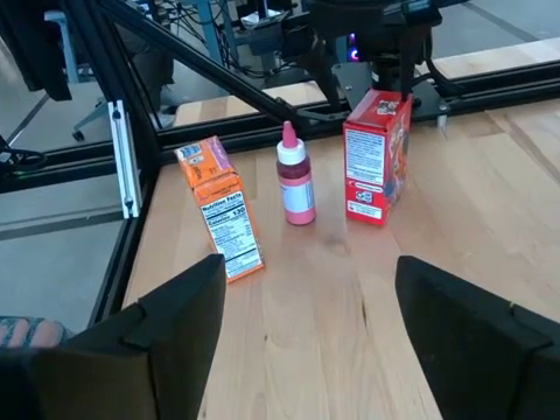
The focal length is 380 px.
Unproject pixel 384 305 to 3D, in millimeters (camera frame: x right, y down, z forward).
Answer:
(93, 84, 336)

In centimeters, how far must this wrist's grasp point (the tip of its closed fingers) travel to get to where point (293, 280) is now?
26.6

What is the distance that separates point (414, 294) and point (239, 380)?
250mm

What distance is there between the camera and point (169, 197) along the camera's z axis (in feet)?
1.646

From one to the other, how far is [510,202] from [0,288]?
1821 millimetres

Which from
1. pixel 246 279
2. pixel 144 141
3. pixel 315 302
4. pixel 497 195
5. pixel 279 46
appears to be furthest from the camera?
pixel 144 141

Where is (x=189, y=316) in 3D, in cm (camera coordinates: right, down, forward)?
(-1.8, 2.1, 7.5)

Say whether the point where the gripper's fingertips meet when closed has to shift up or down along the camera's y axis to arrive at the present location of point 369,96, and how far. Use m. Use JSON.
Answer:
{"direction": "up", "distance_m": 0.128}

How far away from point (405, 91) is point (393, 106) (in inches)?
0.80

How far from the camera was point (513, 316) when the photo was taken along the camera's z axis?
0.069 metres

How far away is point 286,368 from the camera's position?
30.8cm

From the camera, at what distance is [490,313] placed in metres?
0.070

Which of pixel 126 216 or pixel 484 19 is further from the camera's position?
pixel 484 19

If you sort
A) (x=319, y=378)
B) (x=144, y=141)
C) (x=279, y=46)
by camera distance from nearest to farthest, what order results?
(x=319, y=378)
(x=279, y=46)
(x=144, y=141)

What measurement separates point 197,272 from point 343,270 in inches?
11.59

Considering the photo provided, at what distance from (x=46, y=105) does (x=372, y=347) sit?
3.436 metres

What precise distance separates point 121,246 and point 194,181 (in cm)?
19.1

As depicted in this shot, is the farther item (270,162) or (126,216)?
(270,162)

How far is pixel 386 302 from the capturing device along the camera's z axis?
0.338 metres

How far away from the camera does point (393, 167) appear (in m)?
0.373

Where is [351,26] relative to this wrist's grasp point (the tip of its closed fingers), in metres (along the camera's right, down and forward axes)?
(0.043, -0.155, 0.171)

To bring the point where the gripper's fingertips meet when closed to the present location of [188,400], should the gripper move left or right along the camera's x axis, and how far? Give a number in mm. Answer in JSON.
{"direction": "left", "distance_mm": 29}

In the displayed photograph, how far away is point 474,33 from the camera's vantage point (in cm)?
275.1

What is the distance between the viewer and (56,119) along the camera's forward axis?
2.745 m

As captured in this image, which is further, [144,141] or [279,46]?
[144,141]

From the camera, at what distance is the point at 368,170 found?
0.358 m

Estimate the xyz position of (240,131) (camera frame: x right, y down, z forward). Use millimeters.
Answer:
(-59, -119, 572)
